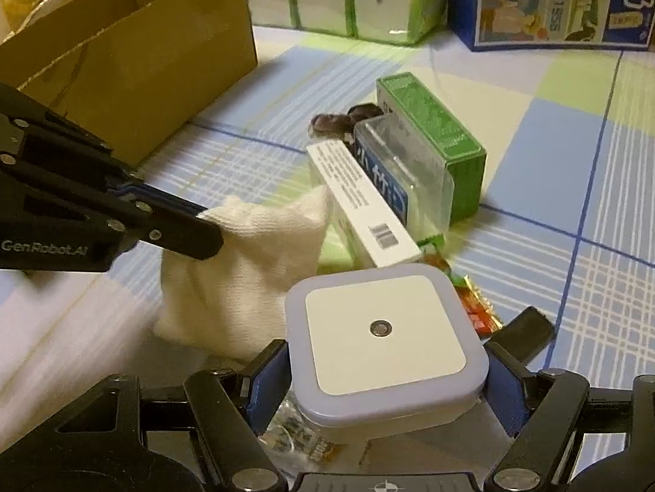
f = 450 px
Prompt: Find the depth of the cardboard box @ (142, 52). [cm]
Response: About 31.7 cm

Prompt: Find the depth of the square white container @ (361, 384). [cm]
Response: About 12.0 cm

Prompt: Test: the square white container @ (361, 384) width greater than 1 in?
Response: Yes

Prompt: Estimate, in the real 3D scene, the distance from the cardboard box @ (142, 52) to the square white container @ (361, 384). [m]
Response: About 0.347 m

